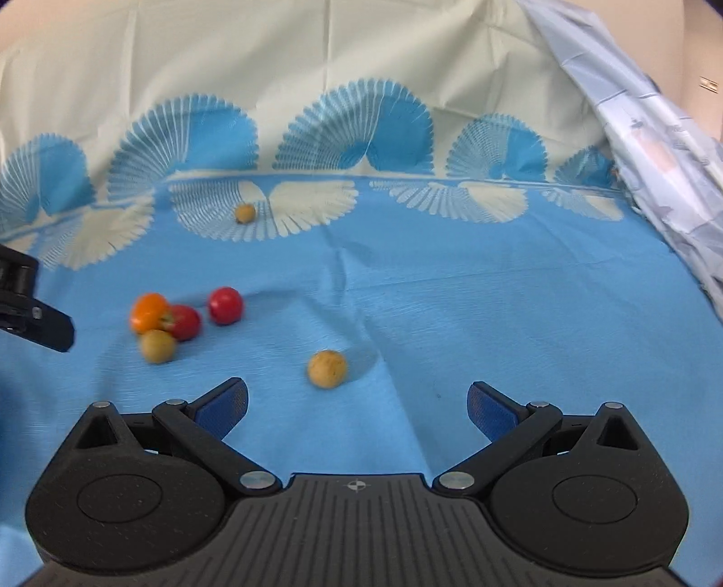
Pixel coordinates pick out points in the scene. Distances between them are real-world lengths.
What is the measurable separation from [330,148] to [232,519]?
1.575ft

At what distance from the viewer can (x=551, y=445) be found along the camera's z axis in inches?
3.01

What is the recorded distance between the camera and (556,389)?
21.8cm

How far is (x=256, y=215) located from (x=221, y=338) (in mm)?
217

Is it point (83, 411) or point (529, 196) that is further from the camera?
point (529, 196)

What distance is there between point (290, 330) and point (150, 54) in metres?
0.484

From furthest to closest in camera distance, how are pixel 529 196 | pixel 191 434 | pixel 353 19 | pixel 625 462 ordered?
pixel 529 196, pixel 353 19, pixel 191 434, pixel 625 462

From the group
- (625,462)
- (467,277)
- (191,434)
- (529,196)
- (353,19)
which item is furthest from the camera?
(529,196)

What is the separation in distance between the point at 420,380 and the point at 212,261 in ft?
0.805

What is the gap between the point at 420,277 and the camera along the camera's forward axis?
318 millimetres

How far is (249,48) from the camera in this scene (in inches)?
15.01

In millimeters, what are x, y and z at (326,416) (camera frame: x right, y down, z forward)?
(-20, 70, 200)

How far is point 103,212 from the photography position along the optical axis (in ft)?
1.271

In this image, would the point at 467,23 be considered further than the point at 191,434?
Yes

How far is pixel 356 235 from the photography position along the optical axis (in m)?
0.375

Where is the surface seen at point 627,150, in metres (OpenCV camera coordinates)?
(0.545, -0.310, 0.470)

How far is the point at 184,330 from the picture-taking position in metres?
0.235

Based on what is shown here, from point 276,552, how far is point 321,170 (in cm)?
48.7

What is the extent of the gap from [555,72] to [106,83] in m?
0.847

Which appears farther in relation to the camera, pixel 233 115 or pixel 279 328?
pixel 233 115

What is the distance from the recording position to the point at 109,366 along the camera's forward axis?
0.701ft

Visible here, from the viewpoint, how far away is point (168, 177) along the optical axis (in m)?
0.405

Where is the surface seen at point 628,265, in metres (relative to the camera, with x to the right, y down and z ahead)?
(0.389, -0.054, 0.372)
